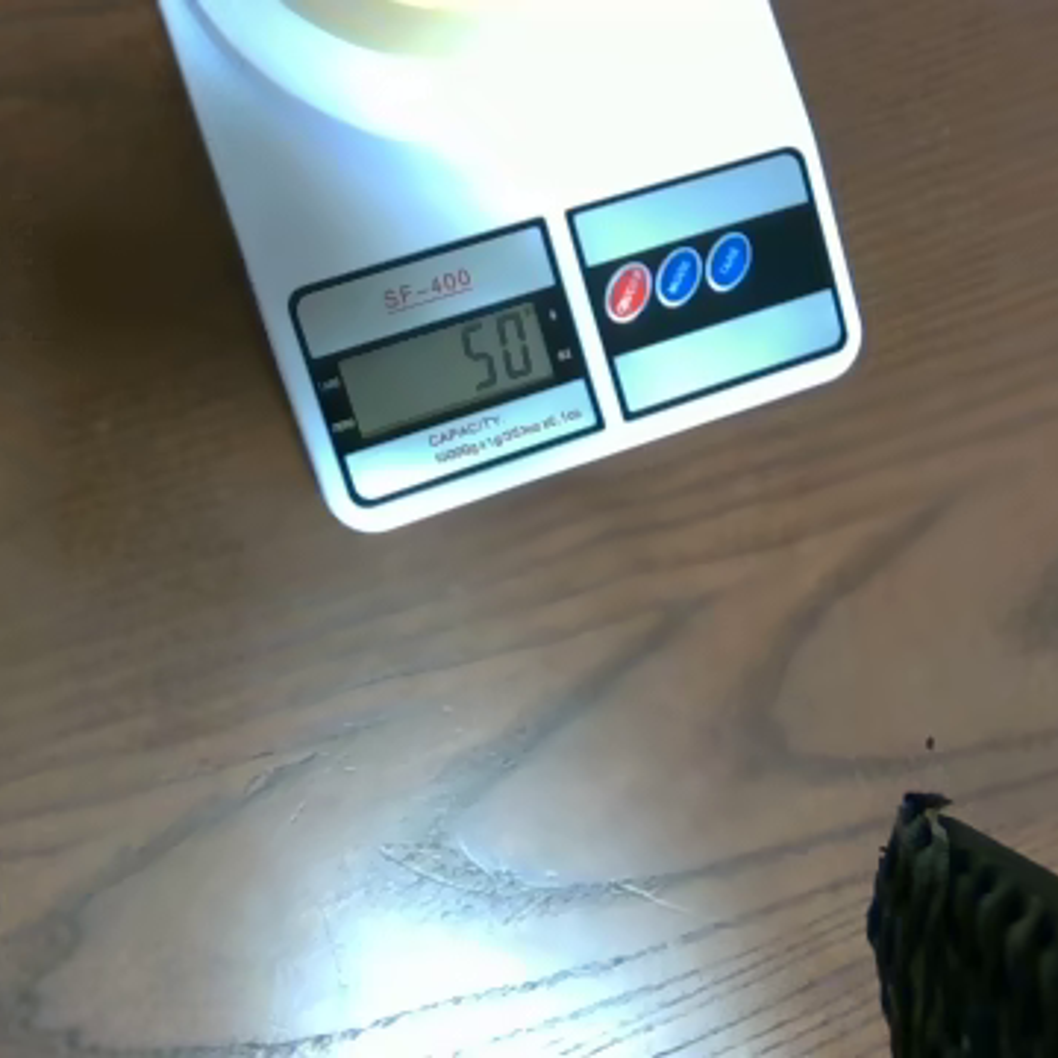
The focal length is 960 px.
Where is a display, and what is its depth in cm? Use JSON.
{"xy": [474, 362], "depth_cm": 23.8}
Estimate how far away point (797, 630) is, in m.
0.27
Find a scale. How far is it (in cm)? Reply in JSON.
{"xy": [521, 174], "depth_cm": 23.7}
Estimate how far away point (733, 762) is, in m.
0.26
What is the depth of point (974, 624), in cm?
27.7
